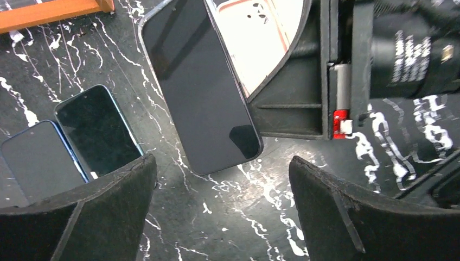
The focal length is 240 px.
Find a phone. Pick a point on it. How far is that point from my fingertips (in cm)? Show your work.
Where the fingertips would meet: pixel (222, 160), depth ≈ 14.9 cm
Phone: pixel (39, 157), depth ≈ 27.8 cm
Forward = object depth − fingertip depth = 27.8 − 14.9 = 12.9 cm
Right of the fingertips ≈ -22.2 cm
Down from the fingertips ≈ 1.2 cm
Distance = √(forward² + right² + down²) = √(12.9² + (-22.2)² + 1.2²) = 25.7 cm
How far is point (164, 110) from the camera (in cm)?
30.1
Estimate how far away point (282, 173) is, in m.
0.307
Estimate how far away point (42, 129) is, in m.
0.280
